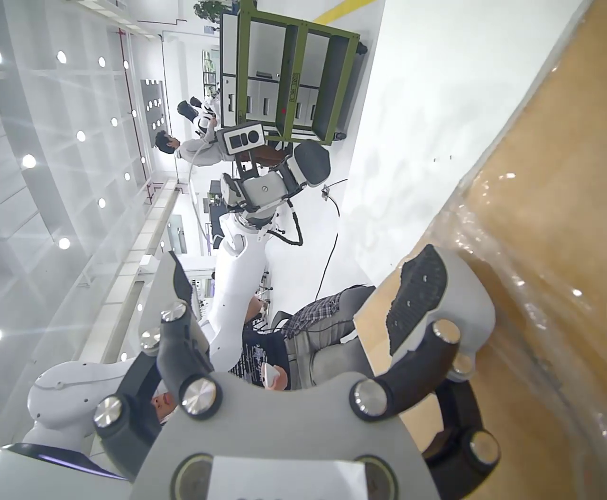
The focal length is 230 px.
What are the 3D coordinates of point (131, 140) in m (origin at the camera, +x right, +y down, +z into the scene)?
(-4.349, -2.686, 5.689)

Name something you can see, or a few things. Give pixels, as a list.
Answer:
- taped cardboard [546, 227]

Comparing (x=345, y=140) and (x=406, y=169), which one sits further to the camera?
(x=345, y=140)

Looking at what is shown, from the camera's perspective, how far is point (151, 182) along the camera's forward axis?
20.089ft

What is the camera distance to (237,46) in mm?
1151

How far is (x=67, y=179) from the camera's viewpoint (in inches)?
166.36

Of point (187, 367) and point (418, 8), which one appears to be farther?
point (418, 8)

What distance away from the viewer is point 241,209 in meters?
0.31

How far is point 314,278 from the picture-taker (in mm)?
2389

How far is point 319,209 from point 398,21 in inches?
76.19

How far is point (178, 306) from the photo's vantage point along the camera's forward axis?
3.40 inches

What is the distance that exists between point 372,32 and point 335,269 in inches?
66.04

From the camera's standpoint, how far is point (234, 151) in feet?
1.09

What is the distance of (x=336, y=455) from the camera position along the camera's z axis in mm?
48

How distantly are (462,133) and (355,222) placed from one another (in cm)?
26.5

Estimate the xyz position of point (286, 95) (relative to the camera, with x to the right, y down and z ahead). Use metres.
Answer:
(-0.071, -0.952, 1.420)

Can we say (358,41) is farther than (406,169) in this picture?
Yes

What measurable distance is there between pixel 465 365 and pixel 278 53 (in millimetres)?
1780
